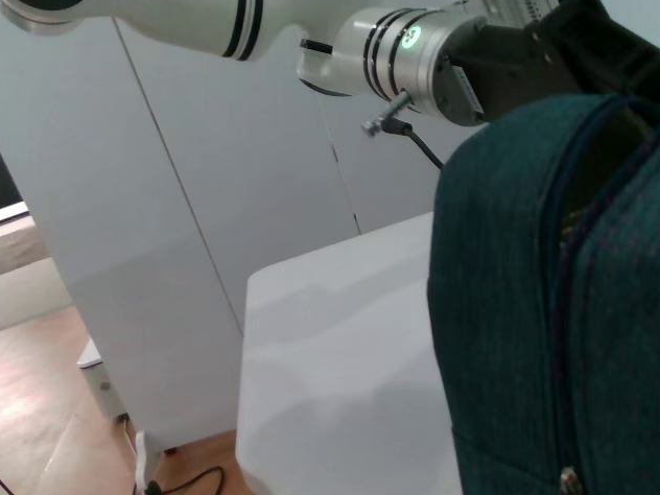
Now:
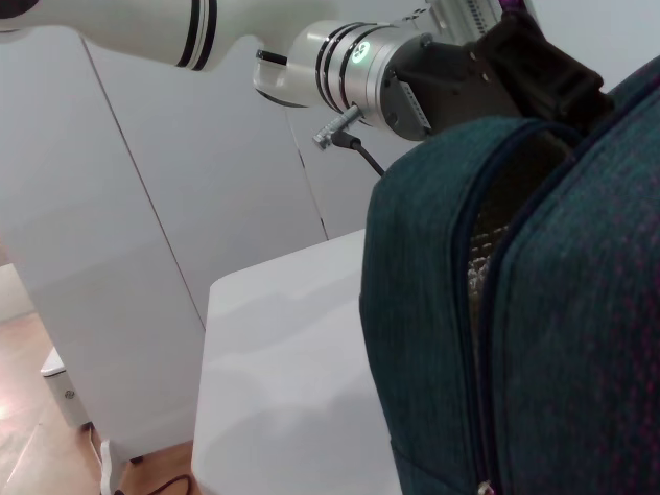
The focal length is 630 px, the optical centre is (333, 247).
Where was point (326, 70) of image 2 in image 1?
[374, 57]
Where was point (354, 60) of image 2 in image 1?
[404, 45]
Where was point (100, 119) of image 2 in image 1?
[137, 114]
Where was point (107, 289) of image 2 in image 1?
[142, 283]
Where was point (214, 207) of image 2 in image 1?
[248, 201]
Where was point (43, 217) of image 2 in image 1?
[81, 211]
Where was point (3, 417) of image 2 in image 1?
[40, 407]
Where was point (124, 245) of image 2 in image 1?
[160, 239]
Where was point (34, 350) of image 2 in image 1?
[71, 343]
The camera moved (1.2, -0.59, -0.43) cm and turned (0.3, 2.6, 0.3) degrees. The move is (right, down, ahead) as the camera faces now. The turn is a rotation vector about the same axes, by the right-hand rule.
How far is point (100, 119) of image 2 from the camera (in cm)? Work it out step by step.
Match in image 1: (137, 114)
Lens distortion: small
With the camera's turn undone = (137, 114) rotated by (-0.3, -2.6, -0.3) degrees = (105, 117)
Disparity in x = 105 - 100 = 5 px, too small to triangulate
Depth: about 150.6 cm
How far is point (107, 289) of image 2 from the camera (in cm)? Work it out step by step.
Match in image 1: (142, 283)
Lens distortion: small
With the camera's turn undone = (142, 283) rotated by (-0.3, -2.6, -0.3) degrees = (110, 288)
Disparity in x = 110 - 107 = 3 px, too small to triangulate
Depth: about 171.6 cm
